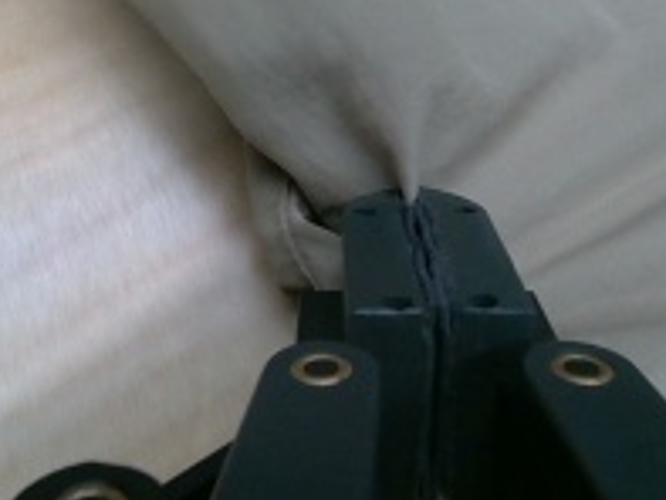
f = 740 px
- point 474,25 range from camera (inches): 5.0
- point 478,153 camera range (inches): 4.6
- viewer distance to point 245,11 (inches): 4.4
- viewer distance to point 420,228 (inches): 3.8
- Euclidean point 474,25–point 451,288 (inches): 2.5
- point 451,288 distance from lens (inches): 3.3
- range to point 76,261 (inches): 4.6
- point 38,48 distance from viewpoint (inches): 5.0
